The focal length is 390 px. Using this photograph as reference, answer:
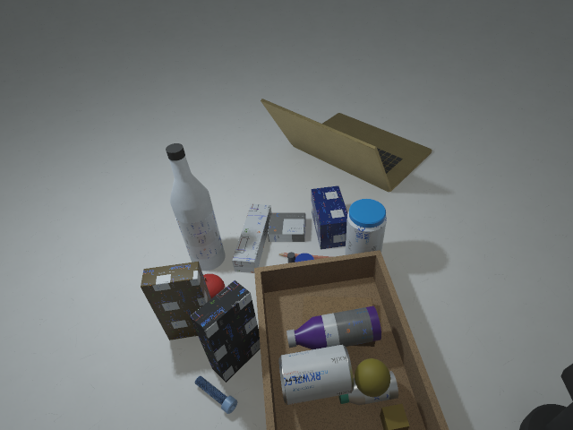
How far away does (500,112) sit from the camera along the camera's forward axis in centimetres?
130.1

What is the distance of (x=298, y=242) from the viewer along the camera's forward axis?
3.069 ft

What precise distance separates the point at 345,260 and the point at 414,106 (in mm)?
812

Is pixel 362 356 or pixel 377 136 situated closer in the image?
pixel 362 356

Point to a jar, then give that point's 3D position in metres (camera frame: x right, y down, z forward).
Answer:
[365,227], at (0.156, 0.024, 0.764)

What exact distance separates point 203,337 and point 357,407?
283mm

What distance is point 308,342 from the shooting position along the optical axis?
680 millimetres

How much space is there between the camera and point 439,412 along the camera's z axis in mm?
572

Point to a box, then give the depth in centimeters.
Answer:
[286, 227], 93.5 centimeters

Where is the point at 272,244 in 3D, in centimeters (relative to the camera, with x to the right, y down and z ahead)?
(-3.2, 6.9, 93.7)

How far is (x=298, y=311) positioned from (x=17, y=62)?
1.783 metres

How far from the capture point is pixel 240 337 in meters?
0.670

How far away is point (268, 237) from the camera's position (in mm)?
932

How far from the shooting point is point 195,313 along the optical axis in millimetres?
606

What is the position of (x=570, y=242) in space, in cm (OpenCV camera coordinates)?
(66.3, 6.4, 87.8)

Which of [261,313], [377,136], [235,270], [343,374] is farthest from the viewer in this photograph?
[377,136]

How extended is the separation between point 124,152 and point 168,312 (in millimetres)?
710

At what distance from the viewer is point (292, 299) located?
32.20 inches

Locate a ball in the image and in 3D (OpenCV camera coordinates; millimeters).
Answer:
(372, 377), at (132, 247, 592)

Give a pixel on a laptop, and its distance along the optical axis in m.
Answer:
[351,149], 0.935 m

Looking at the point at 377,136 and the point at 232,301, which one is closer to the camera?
the point at 232,301
